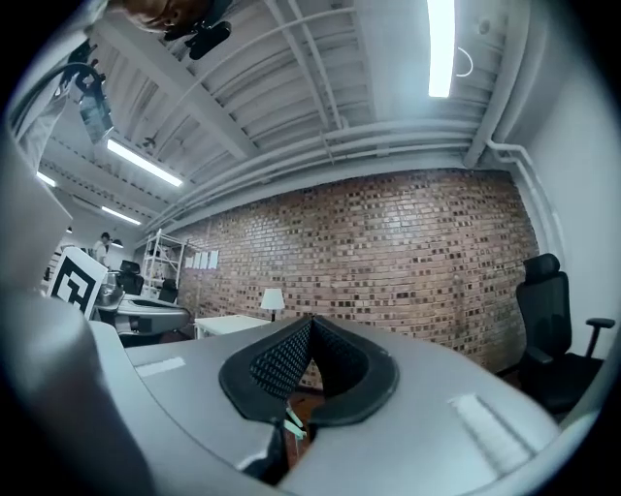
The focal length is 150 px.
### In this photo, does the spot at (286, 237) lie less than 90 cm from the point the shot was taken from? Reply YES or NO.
NO.

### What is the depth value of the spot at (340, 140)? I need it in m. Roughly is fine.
1.40 m.

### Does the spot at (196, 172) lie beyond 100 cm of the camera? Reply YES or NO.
YES.

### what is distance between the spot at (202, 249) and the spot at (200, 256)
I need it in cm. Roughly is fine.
13 cm.

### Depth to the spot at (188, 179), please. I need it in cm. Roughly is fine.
216 cm.

